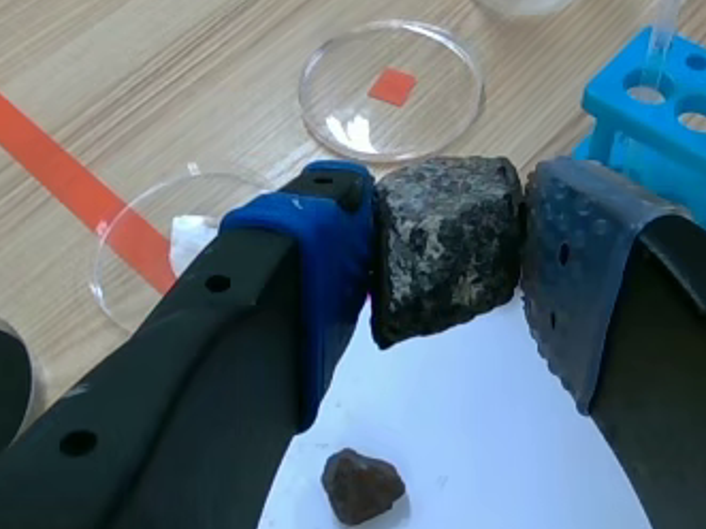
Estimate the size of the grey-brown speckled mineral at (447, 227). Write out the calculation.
Actual size ≈ 2.9 cm
Edges: (447, 158), (447, 327)
Apparent size = 327 - 158 = 169 px
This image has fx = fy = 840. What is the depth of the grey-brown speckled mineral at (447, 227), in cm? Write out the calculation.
Depth = focal length * actual size / apparent size = 840 * 2.9 / 169 = 14.4 cm
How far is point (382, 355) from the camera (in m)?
0.340
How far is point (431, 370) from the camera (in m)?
0.335
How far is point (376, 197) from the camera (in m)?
0.140
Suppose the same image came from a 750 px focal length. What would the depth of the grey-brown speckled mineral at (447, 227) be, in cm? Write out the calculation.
Depth = focal length * actual size / apparent size = 750 * 2.9 / 169 = 12.9 cm
